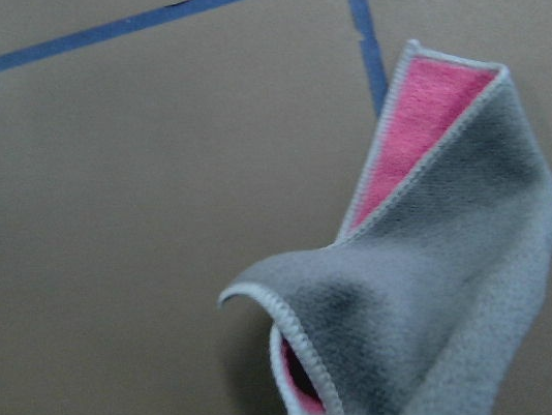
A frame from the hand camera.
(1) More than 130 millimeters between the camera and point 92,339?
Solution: Yes
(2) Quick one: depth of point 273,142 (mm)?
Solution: Around 251 millimeters
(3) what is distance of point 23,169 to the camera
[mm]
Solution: Around 273 millimeters
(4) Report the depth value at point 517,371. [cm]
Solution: Around 22.0 centimeters
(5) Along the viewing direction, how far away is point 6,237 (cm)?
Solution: Around 27.0 centimeters
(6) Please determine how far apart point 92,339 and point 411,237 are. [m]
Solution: Around 0.174 meters
